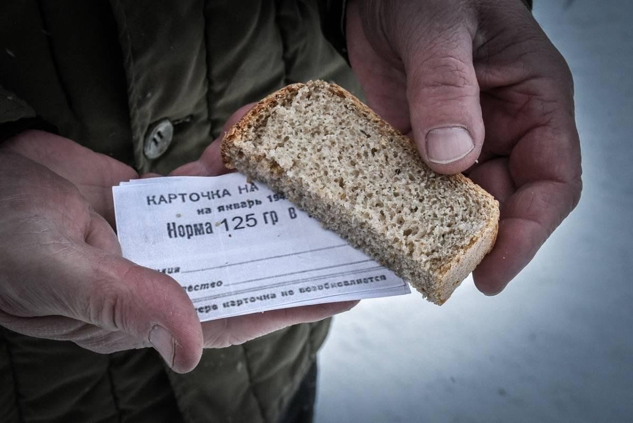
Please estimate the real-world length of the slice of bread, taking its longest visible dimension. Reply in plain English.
The span of the slice of bread along its longest direction is 91mm.
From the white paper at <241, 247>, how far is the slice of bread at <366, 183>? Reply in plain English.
The direct distance between the white paper at <241, 247> and the slice of bread at <366, 183> works out to 46mm.
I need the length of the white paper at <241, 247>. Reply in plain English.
A ruler laid along the white paper at <241, 247> would read about 99mm.
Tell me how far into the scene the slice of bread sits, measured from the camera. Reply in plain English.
From where the picture was taken, the slice of bread is about 285mm away.
